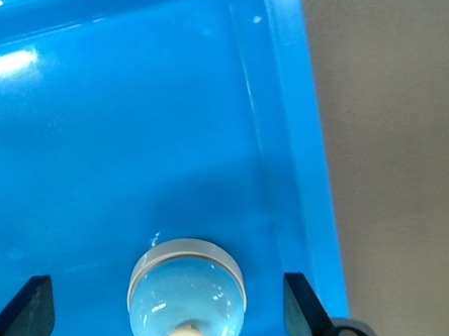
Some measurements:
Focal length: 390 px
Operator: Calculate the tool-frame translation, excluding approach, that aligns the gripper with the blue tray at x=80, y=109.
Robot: The sideways and vertical offset from the gripper's axis to the blue tray at x=80, y=109 is 4.5 centimetres to the left and 7.0 centimetres up.
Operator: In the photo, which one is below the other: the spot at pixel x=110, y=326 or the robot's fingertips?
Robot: The spot at pixel x=110, y=326 appears below the robot's fingertips in the photo.
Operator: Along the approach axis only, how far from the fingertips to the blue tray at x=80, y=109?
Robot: I'd say 3.8 centimetres.
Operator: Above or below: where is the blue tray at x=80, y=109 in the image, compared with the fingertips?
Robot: The blue tray at x=80, y=109 appears above the fingertips in the image.
